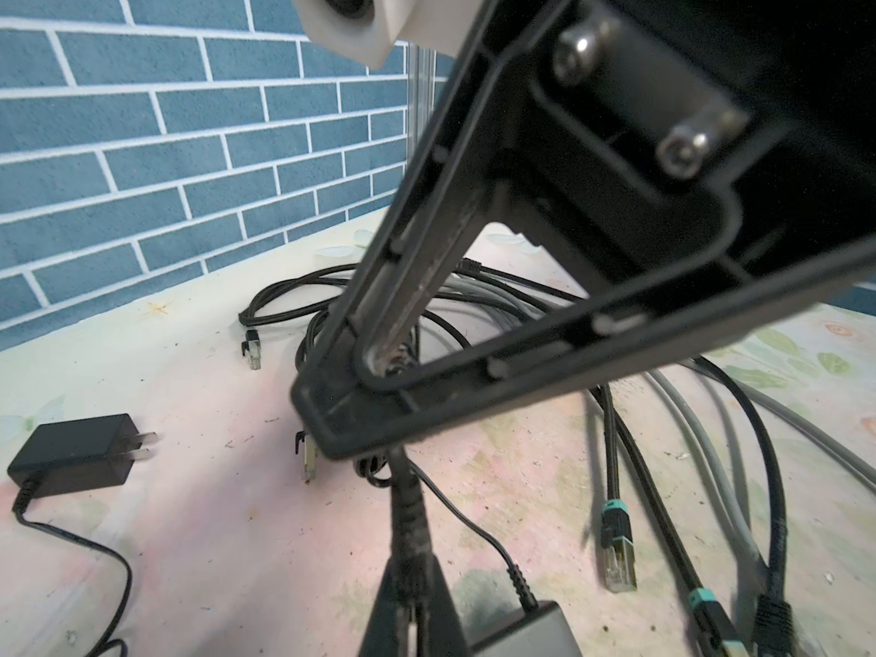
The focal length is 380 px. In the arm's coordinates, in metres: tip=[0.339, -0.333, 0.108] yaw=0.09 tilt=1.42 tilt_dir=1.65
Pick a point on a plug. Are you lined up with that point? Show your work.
Plug: pixel (616, 534)
Spot straight below the gripper: (406, 570)
Offset right in the picture ≈ 0.111 m
Offset up in the picture ≈ 0.059 m
Picture right, in the arm's axes = (cos(yaw), sin(yaw)) = (cos(0.09), sin(0.09)) = (0.996, 0.090)
Picture up, in the arm's axes = (-sin(yaw), cos(yaw)) = (-0.090, 0.996)
Move = offset right × picture right + offset up × picture up = 0.111 × (0.996, 0.090) + 0.059 × (-0.090, 0.996) = (0.105, 0.069) m
Target = tip + move = (0.339, -0.333) + (0.105, 0.069) = (0.444, -0.264) m
Length of the move = √(0.105² + 0.069²) = 0.126 m
Lined up (within 0.02 m)? 0.126 ≥ 0.02, so no
